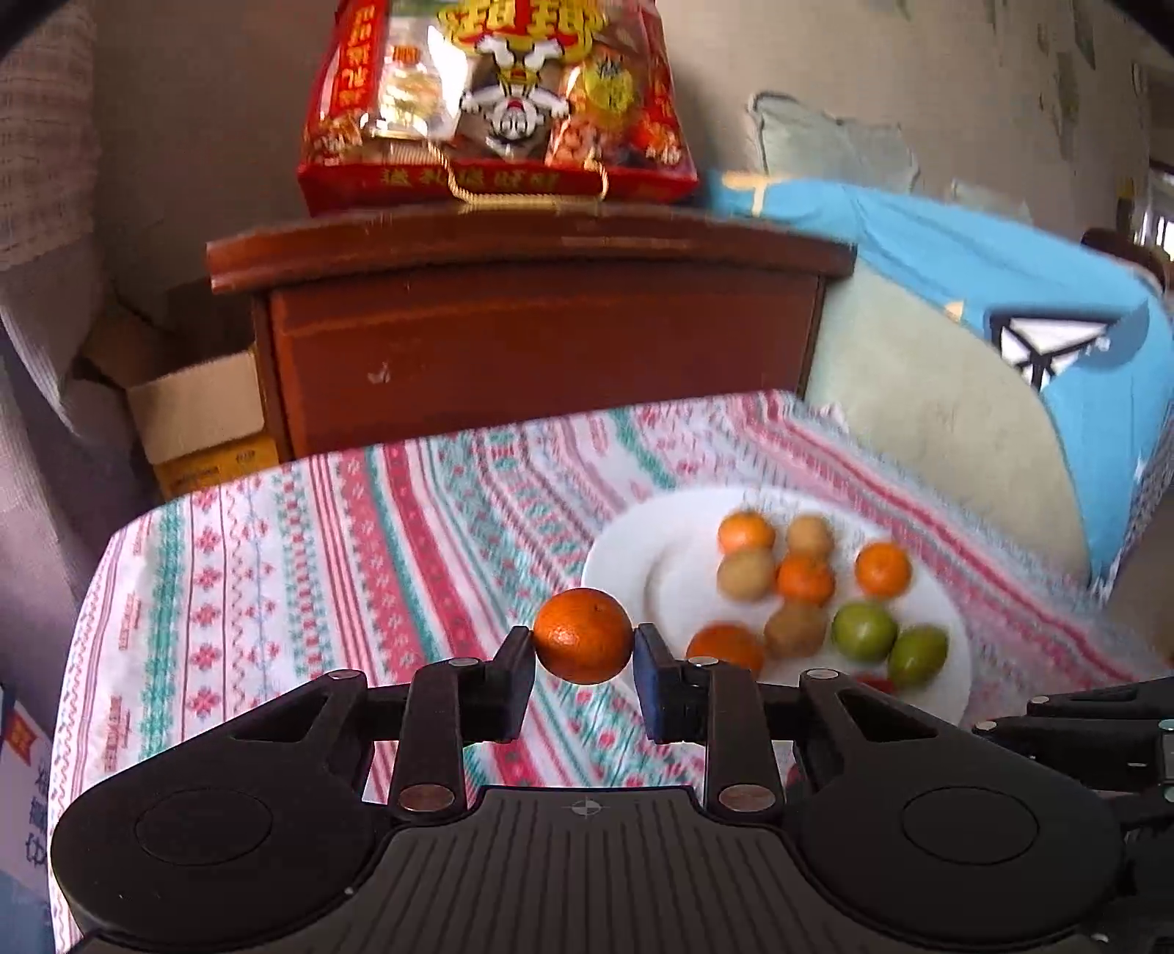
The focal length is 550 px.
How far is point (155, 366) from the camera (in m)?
0.414
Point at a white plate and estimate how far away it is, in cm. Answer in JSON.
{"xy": [658, 558], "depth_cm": 28.2}
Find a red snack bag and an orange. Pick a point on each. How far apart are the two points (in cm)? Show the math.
Red snack bag: at (499, 97), depth ≈ 39.1 cm
Orange: at (580, 630), depth ≈ 15.1 cm
Gap across the image ≈ 41.4 cm
Depth gap = 39.1 - 15.1 = 24.0 cm
Distance = √(gap across the image² + depth gap²) = √(41.4² + 24.0²) = 47.9 cm
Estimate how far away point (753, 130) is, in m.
0.556
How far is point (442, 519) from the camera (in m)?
0.302
